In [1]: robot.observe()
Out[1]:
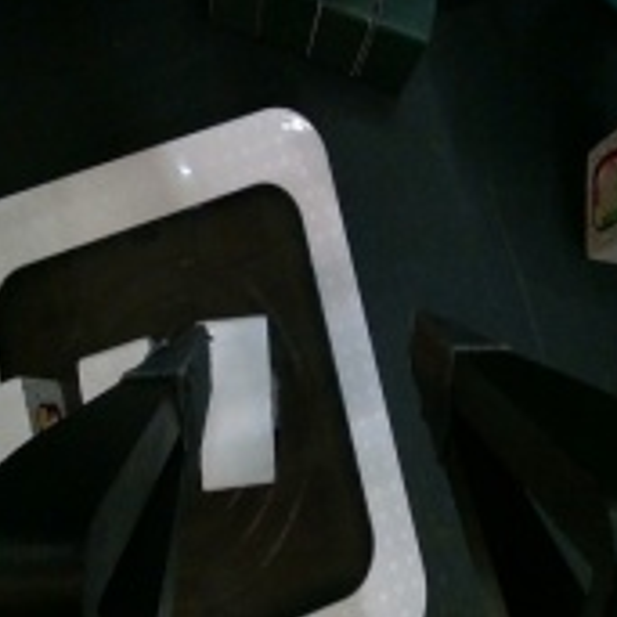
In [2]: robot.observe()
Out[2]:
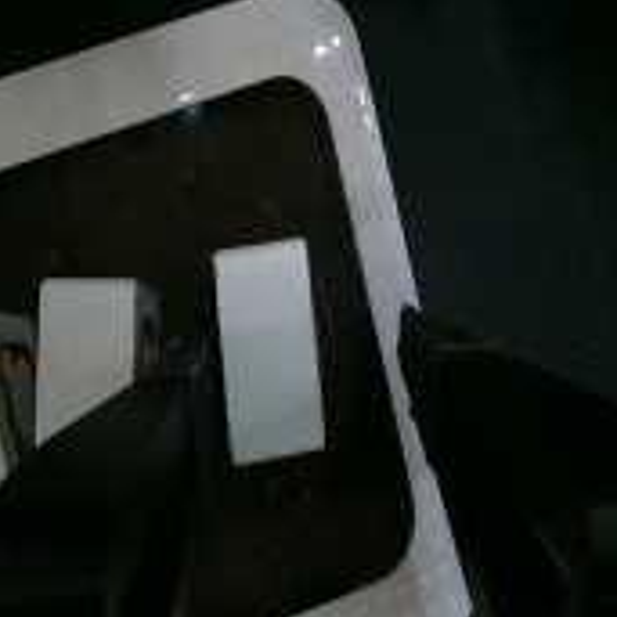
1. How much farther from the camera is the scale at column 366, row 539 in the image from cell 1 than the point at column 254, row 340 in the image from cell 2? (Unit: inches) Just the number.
3
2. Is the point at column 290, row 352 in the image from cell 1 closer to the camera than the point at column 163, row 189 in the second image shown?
No
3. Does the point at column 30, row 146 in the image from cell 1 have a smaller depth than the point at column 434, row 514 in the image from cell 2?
No
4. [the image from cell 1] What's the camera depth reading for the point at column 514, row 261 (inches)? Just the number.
10
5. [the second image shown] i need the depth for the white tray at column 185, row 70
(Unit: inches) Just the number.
7
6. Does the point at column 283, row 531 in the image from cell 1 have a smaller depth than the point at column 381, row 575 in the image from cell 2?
No
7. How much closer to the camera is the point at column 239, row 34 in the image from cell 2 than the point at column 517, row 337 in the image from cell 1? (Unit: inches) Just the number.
3
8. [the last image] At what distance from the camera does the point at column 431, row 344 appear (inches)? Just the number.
5
